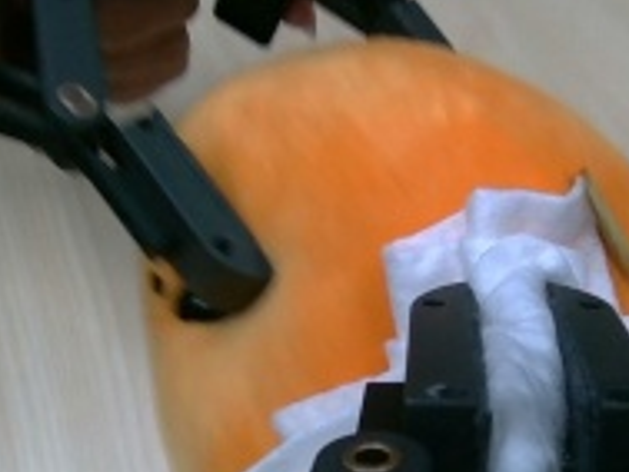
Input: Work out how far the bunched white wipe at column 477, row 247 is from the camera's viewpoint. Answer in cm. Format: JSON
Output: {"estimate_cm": 10.8}
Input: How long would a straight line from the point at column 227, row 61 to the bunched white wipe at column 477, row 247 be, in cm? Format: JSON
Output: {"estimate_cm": 25.5}
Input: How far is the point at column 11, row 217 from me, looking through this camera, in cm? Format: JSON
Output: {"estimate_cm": 28.6}
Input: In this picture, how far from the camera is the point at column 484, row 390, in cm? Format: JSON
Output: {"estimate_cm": 7.6}
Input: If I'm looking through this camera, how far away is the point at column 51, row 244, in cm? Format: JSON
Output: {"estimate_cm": 27.4}
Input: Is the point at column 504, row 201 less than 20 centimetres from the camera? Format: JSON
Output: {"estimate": true}
